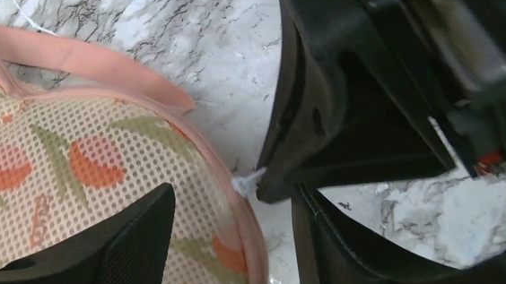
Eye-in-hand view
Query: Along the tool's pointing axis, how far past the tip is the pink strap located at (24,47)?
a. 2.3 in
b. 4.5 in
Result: b
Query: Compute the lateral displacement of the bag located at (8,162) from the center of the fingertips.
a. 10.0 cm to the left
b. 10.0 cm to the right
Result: a
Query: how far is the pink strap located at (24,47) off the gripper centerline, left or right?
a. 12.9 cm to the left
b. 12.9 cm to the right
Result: a
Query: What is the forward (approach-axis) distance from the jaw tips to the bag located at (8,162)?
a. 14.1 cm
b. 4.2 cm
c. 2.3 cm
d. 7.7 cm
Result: c
